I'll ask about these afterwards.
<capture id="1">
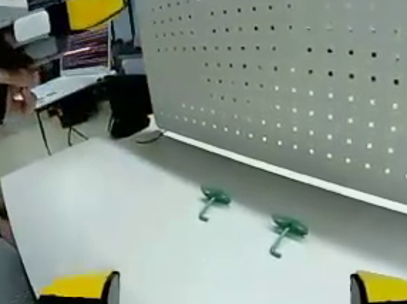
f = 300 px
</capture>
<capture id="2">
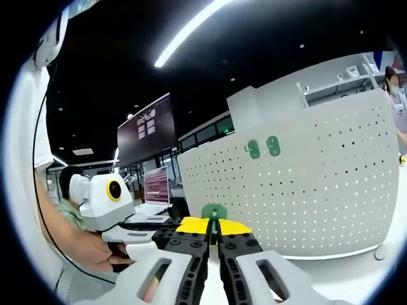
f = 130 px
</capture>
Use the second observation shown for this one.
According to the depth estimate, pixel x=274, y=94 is 245.9 centimetres from the camera.
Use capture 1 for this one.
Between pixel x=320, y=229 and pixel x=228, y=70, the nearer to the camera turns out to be pixel x=320, y=229.
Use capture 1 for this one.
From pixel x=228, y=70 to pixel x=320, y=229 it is 25.2 centimetres.
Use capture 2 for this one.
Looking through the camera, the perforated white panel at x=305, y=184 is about 22.7 centimetres away.
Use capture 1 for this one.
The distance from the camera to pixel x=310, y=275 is 25.2 centimetres.
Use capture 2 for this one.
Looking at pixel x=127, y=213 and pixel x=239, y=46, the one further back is pixel x=239, y=46.
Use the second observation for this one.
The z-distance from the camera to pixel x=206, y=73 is 219.5 centimetres.
